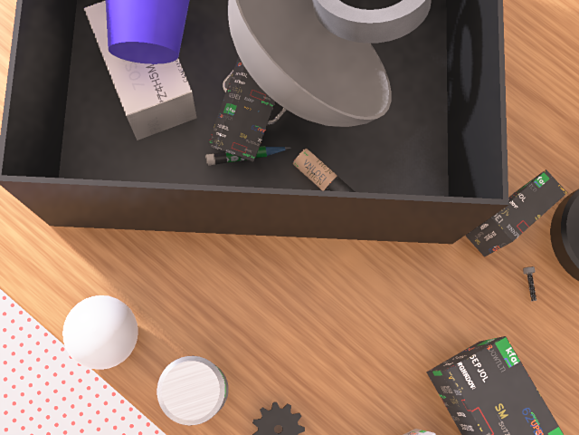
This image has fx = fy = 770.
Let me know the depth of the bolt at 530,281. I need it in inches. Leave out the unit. 30
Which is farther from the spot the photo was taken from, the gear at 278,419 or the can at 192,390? gear
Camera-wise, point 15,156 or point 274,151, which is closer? point 15,156
